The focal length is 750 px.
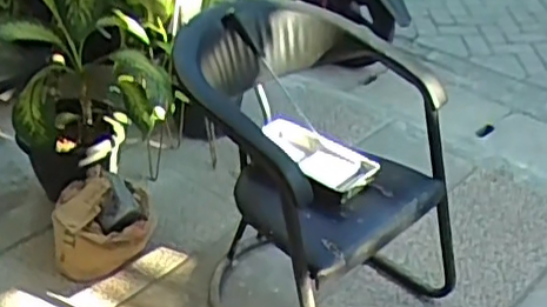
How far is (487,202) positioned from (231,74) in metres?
1.271

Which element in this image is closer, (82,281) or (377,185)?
(377,185)

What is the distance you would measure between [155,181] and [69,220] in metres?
0.466

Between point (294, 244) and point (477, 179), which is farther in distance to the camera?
point (477, 179)

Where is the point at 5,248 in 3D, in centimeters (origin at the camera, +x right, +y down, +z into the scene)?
(-83.2, 29.5, 229.5)

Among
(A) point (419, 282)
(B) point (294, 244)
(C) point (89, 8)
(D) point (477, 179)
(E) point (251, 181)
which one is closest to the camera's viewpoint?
(B) point (294, 244)

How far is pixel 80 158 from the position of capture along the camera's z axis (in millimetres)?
2303

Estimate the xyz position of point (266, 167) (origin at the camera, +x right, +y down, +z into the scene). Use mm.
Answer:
(-15, 30, 1600)

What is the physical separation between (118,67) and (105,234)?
19.18 inches

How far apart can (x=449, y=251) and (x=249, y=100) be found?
0.734 metres

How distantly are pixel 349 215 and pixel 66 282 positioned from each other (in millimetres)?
904

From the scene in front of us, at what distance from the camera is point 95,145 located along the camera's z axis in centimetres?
231.4

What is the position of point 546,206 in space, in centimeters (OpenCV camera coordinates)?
(98.1, 19.1, 270.6)

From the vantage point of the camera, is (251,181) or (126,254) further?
(126,254)

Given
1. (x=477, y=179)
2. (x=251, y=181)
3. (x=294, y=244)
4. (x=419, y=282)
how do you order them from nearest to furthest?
(x=294, y=244), (x=251, y=181), (x=419, y=282), (x=477, y=179)

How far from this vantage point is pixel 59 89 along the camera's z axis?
2.313 metres

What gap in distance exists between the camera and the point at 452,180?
9.209 feet

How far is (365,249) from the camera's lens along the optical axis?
1728mm

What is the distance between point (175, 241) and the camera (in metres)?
2.332

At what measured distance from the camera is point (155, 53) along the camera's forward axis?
214.9 centimetres

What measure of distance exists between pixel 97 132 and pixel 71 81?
177mm

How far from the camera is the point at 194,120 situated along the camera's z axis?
102.14 inches

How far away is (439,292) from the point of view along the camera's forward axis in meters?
2.240
